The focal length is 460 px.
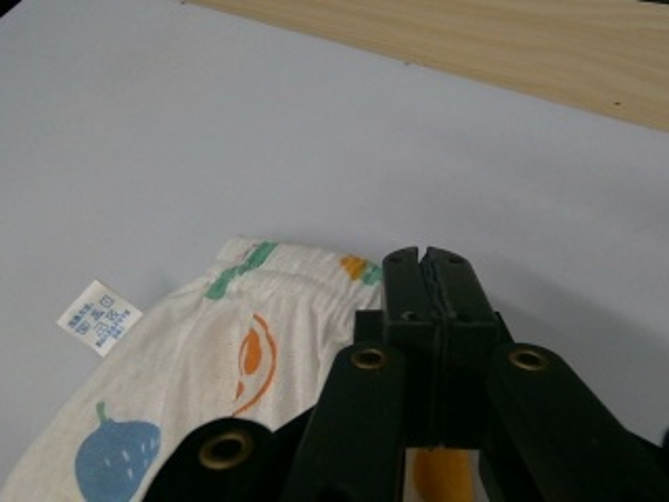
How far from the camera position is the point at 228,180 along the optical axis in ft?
0.722

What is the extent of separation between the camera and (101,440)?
0.464ft

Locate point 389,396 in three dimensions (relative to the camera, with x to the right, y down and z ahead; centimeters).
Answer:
(0.8, 2.1, 6.4)

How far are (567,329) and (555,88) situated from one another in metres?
0.134

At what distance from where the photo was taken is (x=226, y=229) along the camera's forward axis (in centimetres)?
20.4

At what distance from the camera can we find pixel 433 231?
6.55 inches

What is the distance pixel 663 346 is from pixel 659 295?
16mm

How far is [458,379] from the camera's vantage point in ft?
0.252

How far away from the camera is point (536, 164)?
6.47 inches

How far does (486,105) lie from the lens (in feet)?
0.615

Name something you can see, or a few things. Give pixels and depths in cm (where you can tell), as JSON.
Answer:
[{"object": "white care label", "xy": [99, 316], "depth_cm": 20.1}, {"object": "wooden tabletop", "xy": [561, 53], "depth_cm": 22.0}, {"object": "garment", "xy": [193, 354]}]

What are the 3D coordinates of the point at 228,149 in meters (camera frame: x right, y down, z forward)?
(-0.052, -0.051, 0.232)

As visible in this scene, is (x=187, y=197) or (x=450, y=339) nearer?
(x=450, y=339)

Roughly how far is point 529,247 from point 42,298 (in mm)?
215

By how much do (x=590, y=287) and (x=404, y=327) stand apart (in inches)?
3.46

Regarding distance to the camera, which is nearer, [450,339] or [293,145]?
[450,339]

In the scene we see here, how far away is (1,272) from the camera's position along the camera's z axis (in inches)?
9.59

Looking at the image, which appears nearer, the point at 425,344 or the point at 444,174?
the point at 425,344
